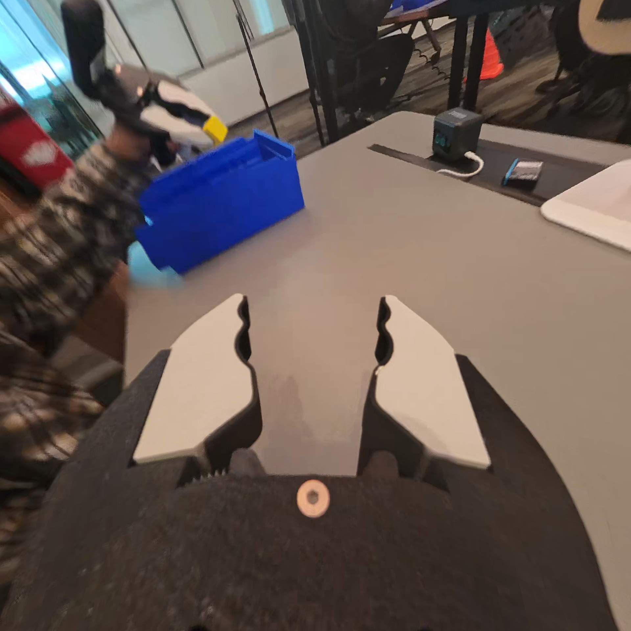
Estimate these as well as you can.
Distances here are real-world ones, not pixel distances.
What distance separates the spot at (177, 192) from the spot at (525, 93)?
Around 124.4 inches.
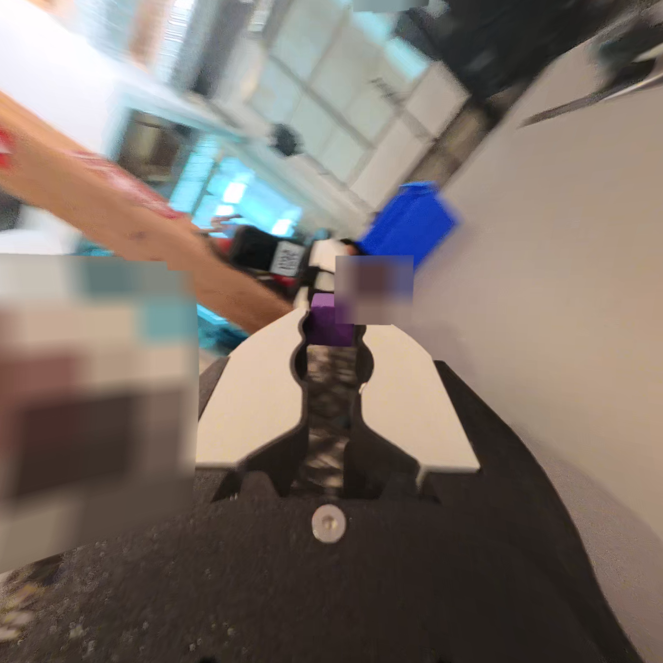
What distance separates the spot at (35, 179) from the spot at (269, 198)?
Around 172.0 inches.
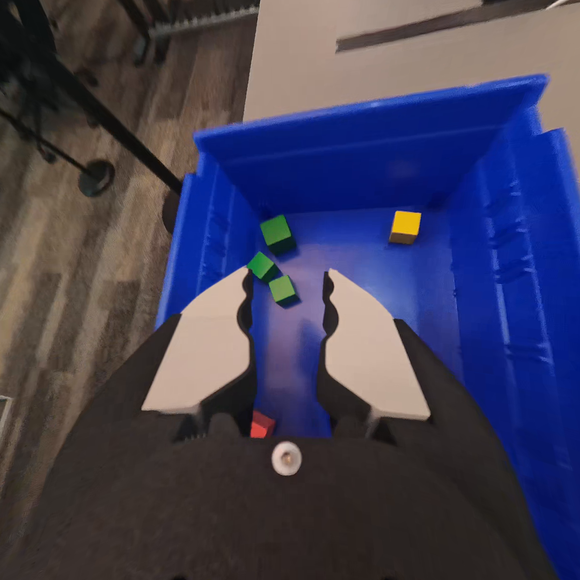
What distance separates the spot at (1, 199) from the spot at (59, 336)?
Around 47.2 inches.
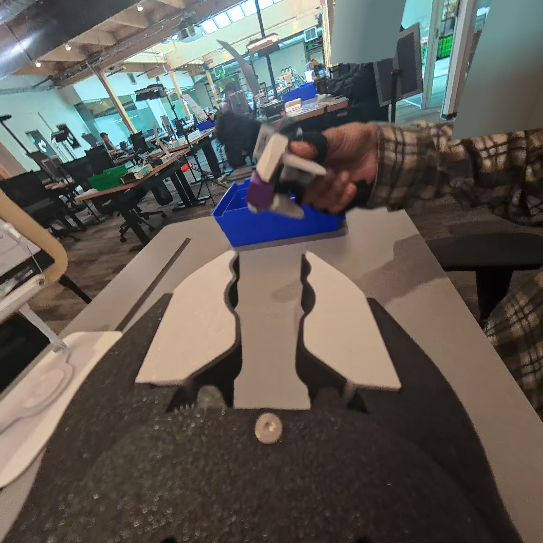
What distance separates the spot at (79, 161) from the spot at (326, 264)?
Around 155.9 inches.
